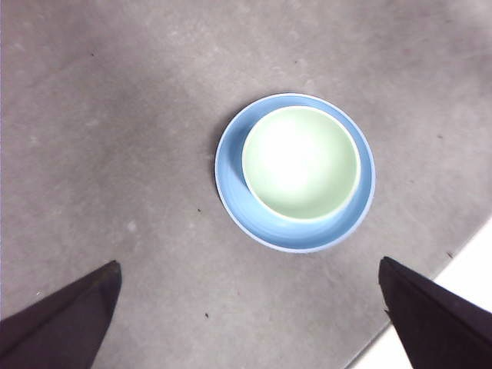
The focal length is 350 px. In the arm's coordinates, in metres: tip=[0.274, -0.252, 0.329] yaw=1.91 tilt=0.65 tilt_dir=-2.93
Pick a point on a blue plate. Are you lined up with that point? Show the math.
Blue plate: at (284, 234)
Going straight down, the gripper lands at: (228, 281)
Error right in the picture ≈ 0.068 m
Error up in the picture ≈ 0.054 m
Picture right, in the arm's axes = (cos(yaw), sin(yaw)) = (cos(1.91), sin(1.91)) = (-0.333, 0.943)
Picture up, in the arm's axes = (-sin(yaw), cos(yaw)) = (-0.943, -0.333)
Move = error right × picture right + error up × picture up = 0.068 × (-0.333, 0.943) + 0.054 × (-0.943, -0.333) = (-0.074, 0.046) m
Target = tip + move = (0.274, -0.252) + (-0.074, 0.046) = (0.200, -0.206) m
Length of the move = √((-0.074)² + 0.046²) = 0.087 m
Lined up (within 0.02 m)? 0.087 ≥ 0.02, so no
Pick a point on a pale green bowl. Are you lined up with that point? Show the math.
Pale green bowl: at (301, 161)
Going straight down, the gripper lands at: (228, 281)
Error right in the picture ≈ 0.092 m
Error up in the picture ≈ 0.150 m
Picture right, in the arm's axes = (cos(yaw), sin(yaw)) = (cos(1.91), sin(1.91)) = (-0.333, 0.943)
Picture up, in the arm's axes = (-sin(yaw), cos(yaw)) = (-0.943, -0.333)
Move = error right × picture right + error up × picture up = 0.092 × (-0.333, 0.943) + 0.150 × (-0.943, -0.333) = (-0.172, 0.037) m
Target = tip + move = (0.274, -0.252) + (-0.172, 0.037) = (0.102, -0.215) m
Length of the move = √((-0.172)² + 0.037²) = 0.176 m
Lined up (within 0.02 m)? 0.176 ≥ 0.02, so no
